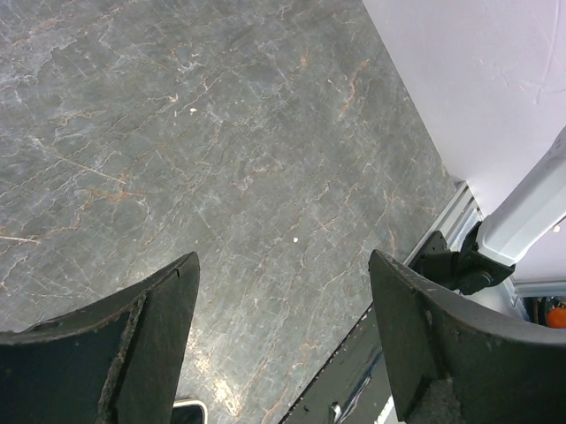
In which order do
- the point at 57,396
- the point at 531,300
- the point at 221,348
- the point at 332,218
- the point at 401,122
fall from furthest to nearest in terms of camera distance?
the point at 531,300, the point at 401,122, the point at 332,218, the point at 221,348, the point at 57,396

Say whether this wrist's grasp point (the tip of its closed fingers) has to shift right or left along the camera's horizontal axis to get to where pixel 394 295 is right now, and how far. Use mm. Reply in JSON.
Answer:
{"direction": "right", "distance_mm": 36}

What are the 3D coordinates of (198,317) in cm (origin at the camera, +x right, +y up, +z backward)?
(-9.2, -10.7, -35.4)

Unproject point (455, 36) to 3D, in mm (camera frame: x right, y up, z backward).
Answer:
(325, 342, -664)

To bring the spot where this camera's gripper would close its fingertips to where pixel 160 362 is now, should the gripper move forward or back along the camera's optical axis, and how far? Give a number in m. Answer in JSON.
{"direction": "back", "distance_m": 0.047}

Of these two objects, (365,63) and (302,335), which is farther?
(365,63)

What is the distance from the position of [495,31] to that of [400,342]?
72.3 centimetres

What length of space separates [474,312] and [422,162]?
2.202 feet

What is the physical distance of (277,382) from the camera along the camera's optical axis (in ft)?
1.284

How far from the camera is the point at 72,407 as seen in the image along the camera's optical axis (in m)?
0.065

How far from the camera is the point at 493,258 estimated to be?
47.9 cm

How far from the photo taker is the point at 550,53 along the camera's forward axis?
595mm

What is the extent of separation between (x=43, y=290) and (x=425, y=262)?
53.3cm

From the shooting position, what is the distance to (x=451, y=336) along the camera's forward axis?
74mm

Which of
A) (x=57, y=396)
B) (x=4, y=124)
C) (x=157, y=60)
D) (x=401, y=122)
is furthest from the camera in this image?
(x=401, y=122)

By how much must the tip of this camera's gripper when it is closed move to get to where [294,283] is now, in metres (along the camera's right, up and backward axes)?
(0.009, -0.070, -0.288)

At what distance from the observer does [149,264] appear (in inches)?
13.23

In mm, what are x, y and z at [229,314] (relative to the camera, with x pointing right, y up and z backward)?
(-63, -109, -375)

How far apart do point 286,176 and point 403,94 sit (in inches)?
15.73

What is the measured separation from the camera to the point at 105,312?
0.083 m

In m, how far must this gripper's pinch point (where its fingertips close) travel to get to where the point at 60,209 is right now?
0.251

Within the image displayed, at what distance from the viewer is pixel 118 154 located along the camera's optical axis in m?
0.343

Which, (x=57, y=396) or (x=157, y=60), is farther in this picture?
(x=157, y=60)

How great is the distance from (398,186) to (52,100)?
52.4 cm

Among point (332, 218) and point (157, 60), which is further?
point (332, 218)

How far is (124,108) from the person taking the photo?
35.6cm

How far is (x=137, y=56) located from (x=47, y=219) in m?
0.201
